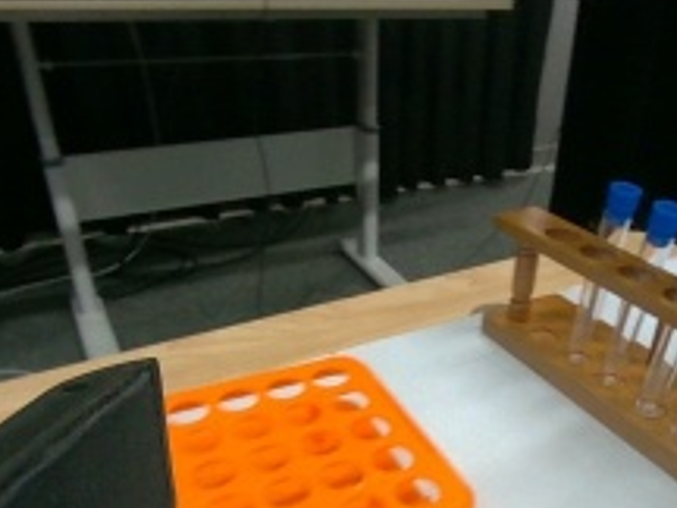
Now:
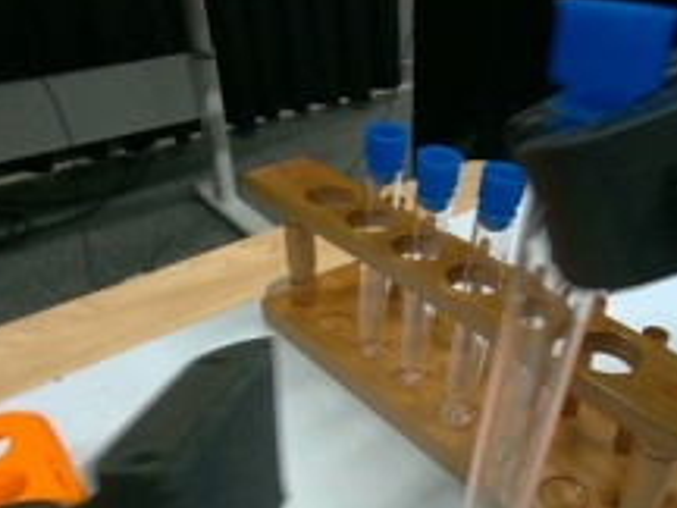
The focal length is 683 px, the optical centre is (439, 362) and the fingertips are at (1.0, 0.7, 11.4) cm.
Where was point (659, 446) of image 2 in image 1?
out of view
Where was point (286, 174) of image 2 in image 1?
[526, 217]
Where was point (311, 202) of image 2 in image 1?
[550, 237]
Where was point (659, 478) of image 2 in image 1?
out of view
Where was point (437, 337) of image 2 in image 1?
[631, 354]
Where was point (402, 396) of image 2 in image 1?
[603, 392]
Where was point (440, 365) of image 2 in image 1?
[633, 374]
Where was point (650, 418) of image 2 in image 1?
out of view
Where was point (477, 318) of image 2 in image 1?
out of view
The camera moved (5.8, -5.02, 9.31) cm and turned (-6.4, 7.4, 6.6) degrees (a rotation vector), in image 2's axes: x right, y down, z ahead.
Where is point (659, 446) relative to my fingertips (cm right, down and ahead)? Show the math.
In image 1: out of view, so can't triangulate
Depth ≈ 19.8 cm
Right of the camera = (x − centre x) × depth / focal length = (659 − 439) × 19.8 / 683 = 6.4 cm
Down from the camera = (y − centre y) × depth / focal length = (446 − 362) × 19.8 / 683 = 2.4 cm
Offset = (right, down, depth) − fingertips = (6.4, 2.4, 19.8) − (1.0, 0.7, 11.4) = (5.4, 1.7, 8.4) cm
Would the fingertips close on that exact spot? no
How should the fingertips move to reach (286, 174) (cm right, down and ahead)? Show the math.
In image 1: (526, 217)
Lens distortion: small
Corrected for the turn = (526, 217) rotated by (6.4, -7.4, -6.6) degrees = (417, 132)
Shift in x = 417 − 286 = 131 px
Pixels from centre = 417 − 439 = -22 px
Depth = (focal length × move right − pixels from centre × move ahead) / shift = (683 × 5.8 − (-22) × 9.31) / 131 = (3961.4 − (-204.82)) / 131 = 4166.22 / 131 = 31.8 cm
Right of the camera = (x − centre x) × depth / focal length = (286 − 439) × 31.8 / 683 = -7.1 cm
Down from the camera = (y − centre y) × depth / focal length = (174 − 362) × 31.8 / 683 = -8.8 cm
Offset = (right, down, depth) − fingertips = (-7.1, -8.8, 31.8) − (1.0, 0.7, 11.4) = (-8.1, -9.5, 20.4) cm
Would the fingertips close on that exact spot? no
